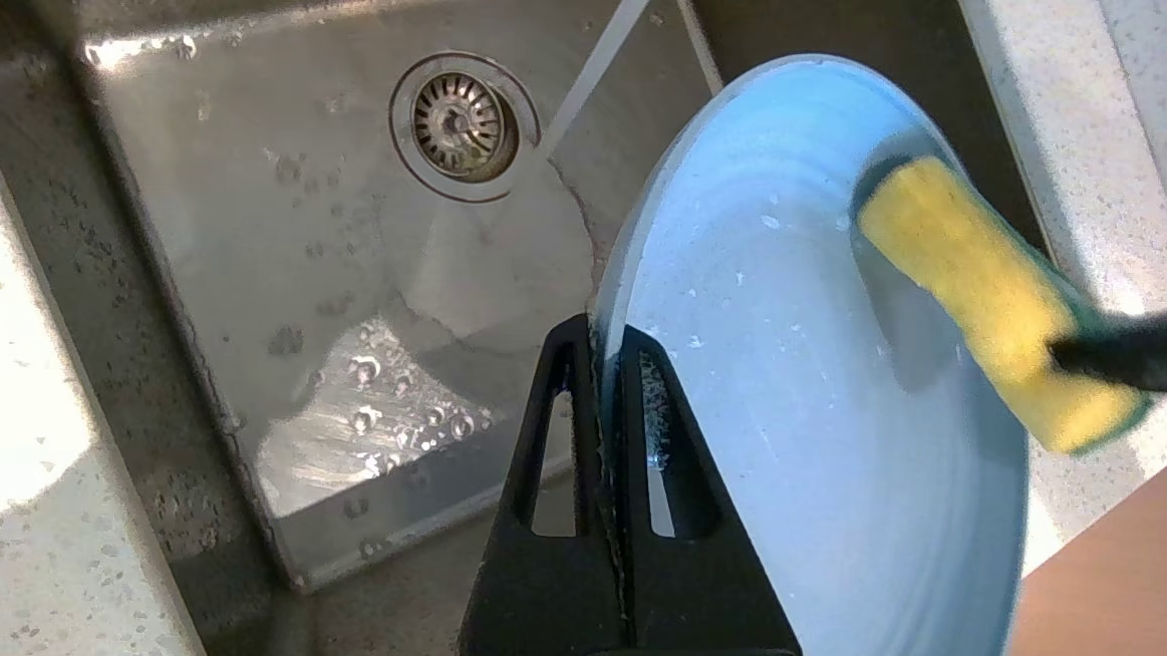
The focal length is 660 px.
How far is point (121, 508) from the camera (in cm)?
20.3
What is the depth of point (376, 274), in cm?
44.9
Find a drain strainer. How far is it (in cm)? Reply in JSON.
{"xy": [462, 111], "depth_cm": 49.0}
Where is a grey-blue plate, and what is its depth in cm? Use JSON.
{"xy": [867, 437], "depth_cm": 20.4}
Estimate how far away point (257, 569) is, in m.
0.36
